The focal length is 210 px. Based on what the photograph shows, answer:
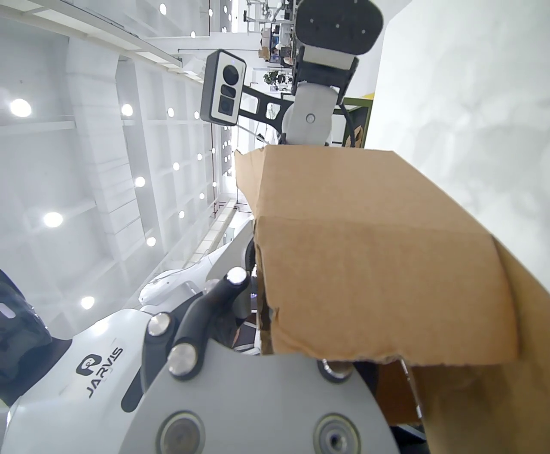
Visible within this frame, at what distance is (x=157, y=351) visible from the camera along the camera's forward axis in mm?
67

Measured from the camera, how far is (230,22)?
18.032 ft

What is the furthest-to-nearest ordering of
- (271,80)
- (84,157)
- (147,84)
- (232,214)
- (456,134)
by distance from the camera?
(232,214) > (271,80) > (147,84) > (84,157) > (456,134)

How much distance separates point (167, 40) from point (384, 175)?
7.236 metres

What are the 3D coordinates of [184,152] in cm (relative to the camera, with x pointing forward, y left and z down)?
(637.1, 255.9, -205.8)

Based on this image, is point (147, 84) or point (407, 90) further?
point (147, 84)

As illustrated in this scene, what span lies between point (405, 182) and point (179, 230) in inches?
268.99

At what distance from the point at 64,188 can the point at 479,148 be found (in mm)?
5283

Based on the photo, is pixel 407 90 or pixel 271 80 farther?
pixel 271 80

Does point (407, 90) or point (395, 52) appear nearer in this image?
point (407, 90)

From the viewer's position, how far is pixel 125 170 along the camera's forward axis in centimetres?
457.6

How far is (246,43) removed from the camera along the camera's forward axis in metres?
5.126

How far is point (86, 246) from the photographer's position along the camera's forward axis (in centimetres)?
404.2

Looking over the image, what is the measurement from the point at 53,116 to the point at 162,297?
4941mm

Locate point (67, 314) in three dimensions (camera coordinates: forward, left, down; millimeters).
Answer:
(3599, 3717, 1821)

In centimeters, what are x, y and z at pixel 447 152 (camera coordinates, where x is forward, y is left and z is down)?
(28.2, -27.1, -9.7)

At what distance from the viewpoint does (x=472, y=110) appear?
238 millimetres

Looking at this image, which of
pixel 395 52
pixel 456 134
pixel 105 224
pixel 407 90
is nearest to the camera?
pixel 456 134

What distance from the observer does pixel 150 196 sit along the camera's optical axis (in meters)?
5.202

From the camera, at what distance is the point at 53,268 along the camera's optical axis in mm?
3486

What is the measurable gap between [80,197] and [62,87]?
2.034 metres

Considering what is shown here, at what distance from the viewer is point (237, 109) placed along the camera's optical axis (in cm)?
21.7

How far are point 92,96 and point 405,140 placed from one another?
5480 mm
